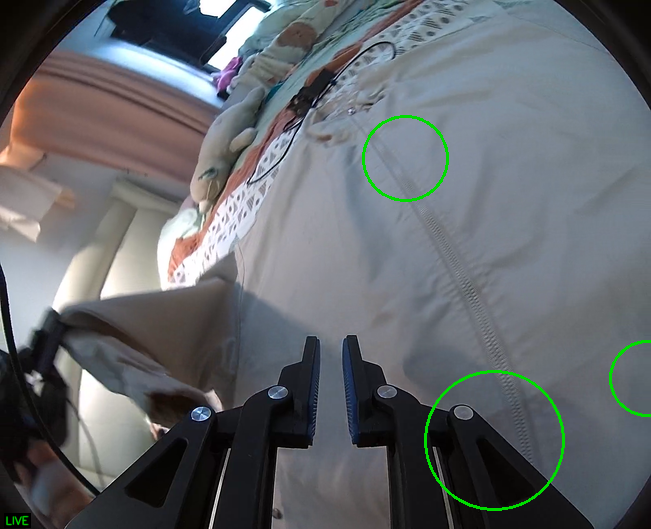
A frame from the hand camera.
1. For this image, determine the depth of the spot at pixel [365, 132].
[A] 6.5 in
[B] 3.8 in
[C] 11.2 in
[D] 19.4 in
C
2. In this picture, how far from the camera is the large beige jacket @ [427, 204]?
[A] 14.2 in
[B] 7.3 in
B
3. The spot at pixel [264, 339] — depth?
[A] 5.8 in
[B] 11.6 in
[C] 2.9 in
B
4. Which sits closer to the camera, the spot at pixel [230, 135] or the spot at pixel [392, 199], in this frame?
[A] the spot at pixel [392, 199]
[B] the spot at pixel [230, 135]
A
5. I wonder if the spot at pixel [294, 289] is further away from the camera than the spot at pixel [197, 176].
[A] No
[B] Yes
A
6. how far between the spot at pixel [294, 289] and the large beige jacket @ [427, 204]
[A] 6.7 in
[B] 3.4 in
A
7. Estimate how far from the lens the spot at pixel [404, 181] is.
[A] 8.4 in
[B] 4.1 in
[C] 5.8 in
A
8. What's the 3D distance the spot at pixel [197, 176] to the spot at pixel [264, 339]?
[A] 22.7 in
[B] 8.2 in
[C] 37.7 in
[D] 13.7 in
C
